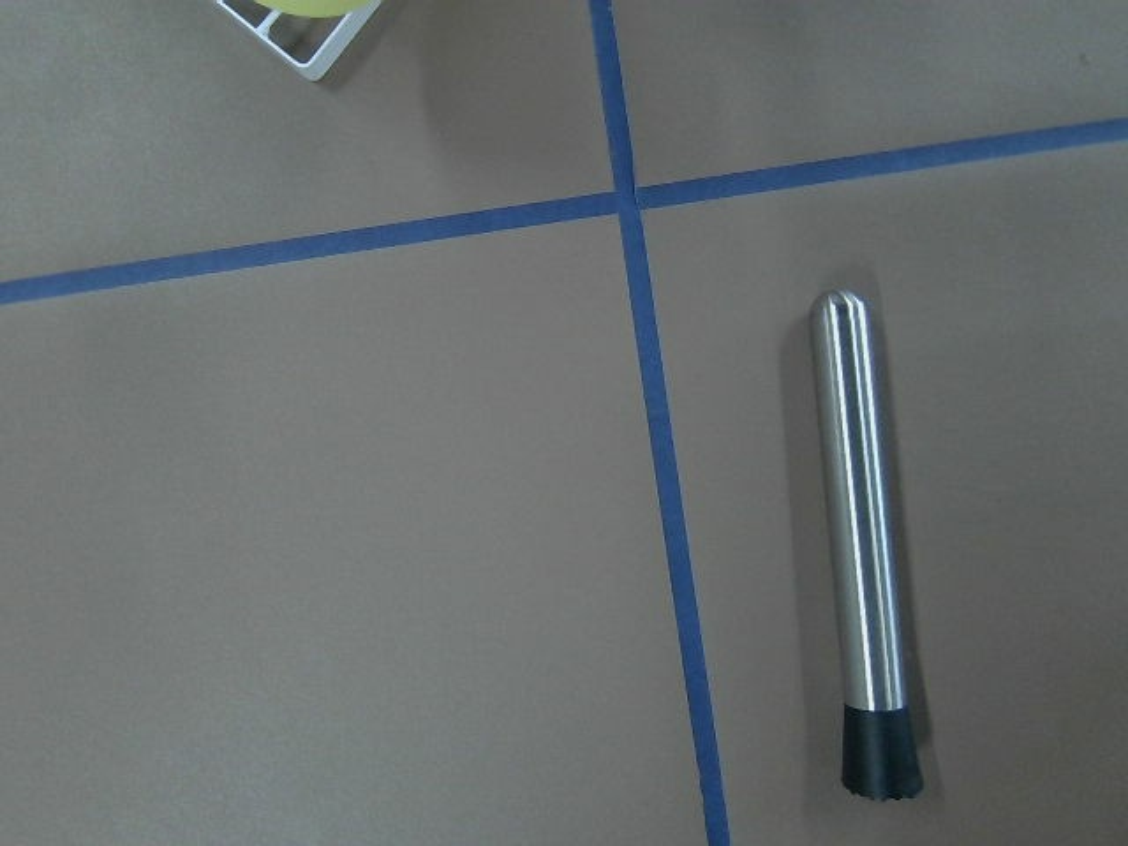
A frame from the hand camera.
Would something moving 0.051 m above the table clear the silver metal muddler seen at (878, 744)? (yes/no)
yes

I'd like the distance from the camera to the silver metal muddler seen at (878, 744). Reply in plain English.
Along the camera's viewing axis, the silver metal muddler seen at (878, 744) is 0.338 m out.

